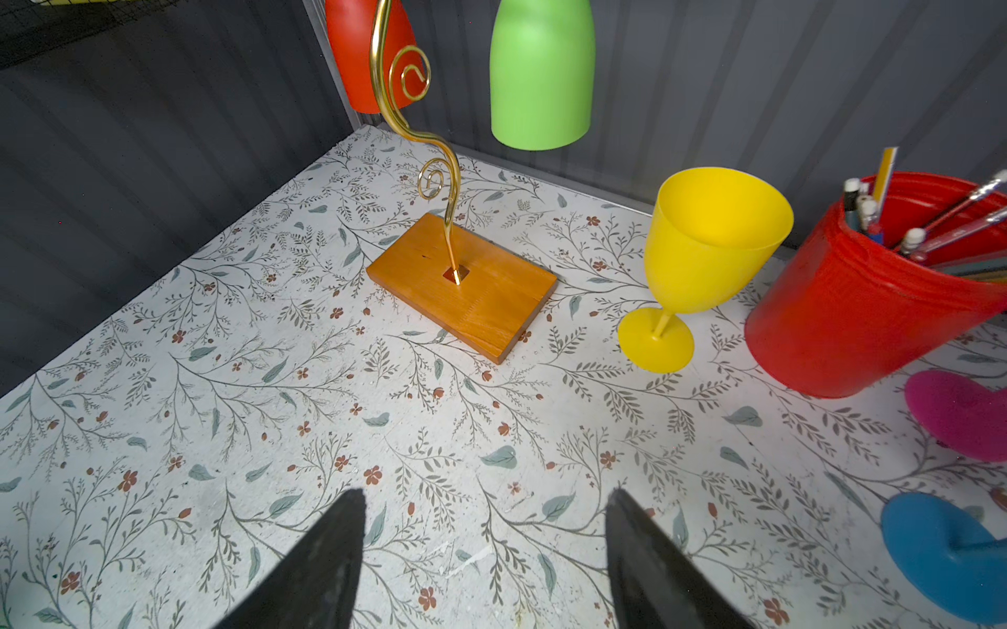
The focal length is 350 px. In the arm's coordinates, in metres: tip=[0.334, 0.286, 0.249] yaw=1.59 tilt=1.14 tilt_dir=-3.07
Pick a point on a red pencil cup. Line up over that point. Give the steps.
Red pencil cup: pixel (855, 311)
Where the gripper would land: (512, 572)
Offset right in the picture ≈ 0.259 m
Offset up in the picture ≈ 0.134 m
Picture right, in the arm's axes = (cos(yaw), sin(yaw)) = (cos(1.59), sin(1.59)) = (-0.019, 1.000)
Picture up, in the arm's axes = (-sin(yaw), cos(yaw)) = (-1.000, -0.019)
Move = offset right × picture right + offset up × picture up = 0.259 × (-0.019, 1.000) + 0.134 × (-1.000, -0.019) = (-0.139, 0.256) m
Goal = tip + move = (0.334, 0.286) + (-0.139, 0.256) = (0.195, 0.542) m
Distance to move = √((-0.139)² + 0.256²) = 0.291 m
Lined up before the move (within 0.02 m)? 0.291 ≥ 0.02, so no
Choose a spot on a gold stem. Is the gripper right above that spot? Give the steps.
Gold stem: pixel (383, 93)
Where the gripper would land: (512, 572)
Offset right in the picture ≈ -0.071 m
Offset up in the picture ≈ 0.252 m
Picture right, in the arm's axes = (cos(yaw), sin(yaw)) = (cos(1.59), sin(1.59)) = (-0.019, 1.000)
Picture up, in the arm's axes = (-sin(yaw), cos(yaw)) = (-1.000, -0.019)
Move = offset right × picture right + offset up × picture up = -0.071 × (-0.019, 1.000) + 0.252 × (-1.000, -0.019) = (-0.251, -0.076) m
Goal = tip + move = (0.334, 0.286) + (-0.251, -0.076) = (0.083, 0.210) m
Distance to move = √((-0.251)² + (-0.076)²) = 0.262 m
Lined up (within 0.02 m)? 0.262 ≥ 0.02, so no
